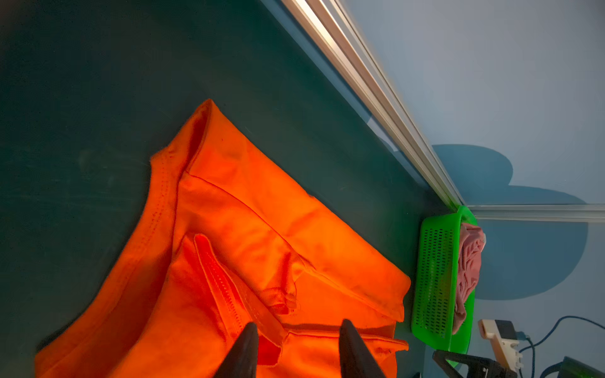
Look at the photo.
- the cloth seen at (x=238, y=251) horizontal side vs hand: Left
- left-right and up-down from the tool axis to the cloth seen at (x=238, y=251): Left 6 centimeters and down 6 centimeters
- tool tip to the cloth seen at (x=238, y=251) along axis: 12 centimeters
